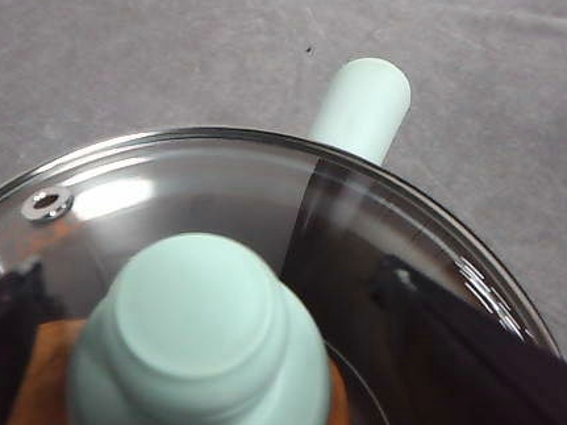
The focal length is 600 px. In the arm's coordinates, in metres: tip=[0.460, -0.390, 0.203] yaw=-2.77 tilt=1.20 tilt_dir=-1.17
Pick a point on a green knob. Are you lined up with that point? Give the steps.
Green knob: pixel (195, 345)
Going straight down, the gripper lands at: (216, 278)
Error right in the image ≈ -0.002 m
Error up in the image ≈ -0.023 m
Image right, in the arm's axes = (cos(yaw), sin(yaw)) = (cos(-2.77), sin(-2.77)) = (-0.932, -0.363)
Image up, in the arm's axes = (-sin(yaw), cos(yaw)) = (0.363, -0.932)
Move = error right * image right + error up * image up = -0.002 * (-0.932, -0.363) + (-0.023) * (0.363, -0.932) = (-0.006, 0.022) m
New position = tip + move = (0.460, -0.390) + (-0.006, 0.022) = (0.454, -0.368) m
Distance to move = sqrt((-0.006)^2 + 0.022^2) = 0.023 m
Lined up (within 0.02 m)? 0.023 >= 0.02, so no
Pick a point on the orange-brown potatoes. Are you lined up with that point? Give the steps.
Orange-brown potatoes: pixel (37, 390)
Going straight down, the gripper lands at: (216, 278)
Error right in the image ≈ -0.031 m
Error up in the image ≈ -0.023 m
Image right, in the arm's axes = (cos(yaw), sin(yaw)) = (cos(-2.77), sin(-2.77)) = (-0.932, -0.363)
Image up, in the arm's axes = (-sin(yaw), cos(yaw)) = (0.363, -0.932)
Move = error right * image right + error up * image up = -0.031 * (-0.932, -0.363) + (-0.023) * (0.363, -0.932) = (0.021, 0.033) m
New position = tip + move = (0.460, -0.390) + (0.021, 0.033) = (0.481, -0.357) m
Distance to move = sqrt(0.021^2 + 0.033^2) = 0.039 m
Lined up (within 0.02 m)? 0.039 >= 0.02, so no
